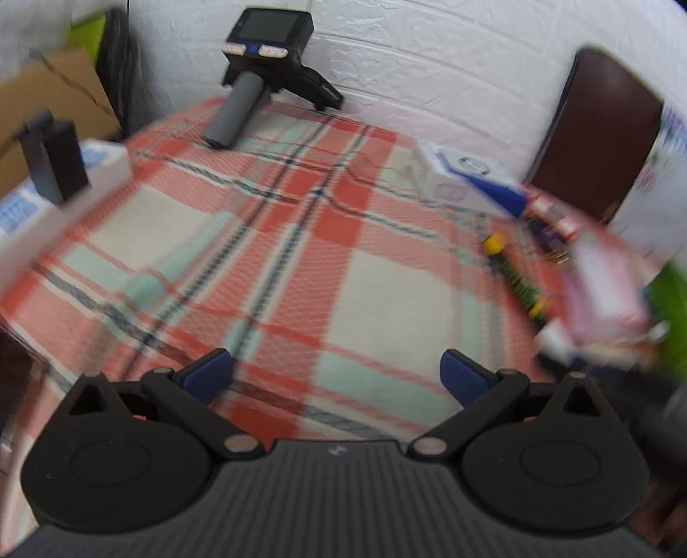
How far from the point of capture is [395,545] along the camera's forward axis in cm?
3.5

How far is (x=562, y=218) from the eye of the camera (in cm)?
24.8

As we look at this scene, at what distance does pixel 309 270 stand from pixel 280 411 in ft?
0.30

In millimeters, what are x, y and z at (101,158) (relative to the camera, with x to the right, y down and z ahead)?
(-194, -98, 201)

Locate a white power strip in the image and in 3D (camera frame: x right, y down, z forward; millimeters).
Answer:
(109, 167), at (-183, -88, 202)

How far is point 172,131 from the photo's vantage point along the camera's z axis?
296 mm

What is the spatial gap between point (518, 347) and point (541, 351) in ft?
0.06

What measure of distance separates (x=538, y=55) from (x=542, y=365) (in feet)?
1.25

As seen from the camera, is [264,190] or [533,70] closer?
[264,190]

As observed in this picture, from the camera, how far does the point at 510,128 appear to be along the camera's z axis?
1.180 feet

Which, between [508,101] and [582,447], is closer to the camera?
[582,447]

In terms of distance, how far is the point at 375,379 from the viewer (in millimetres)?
157

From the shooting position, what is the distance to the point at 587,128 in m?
0.30

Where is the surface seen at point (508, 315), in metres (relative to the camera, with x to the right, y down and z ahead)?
(0.124, 0.028, 0.203)

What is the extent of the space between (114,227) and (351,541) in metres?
0.24

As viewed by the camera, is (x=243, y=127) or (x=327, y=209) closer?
(x=327, y=209)

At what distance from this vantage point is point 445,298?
0.662ft

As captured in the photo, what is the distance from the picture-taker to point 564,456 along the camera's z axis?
0.149 feet
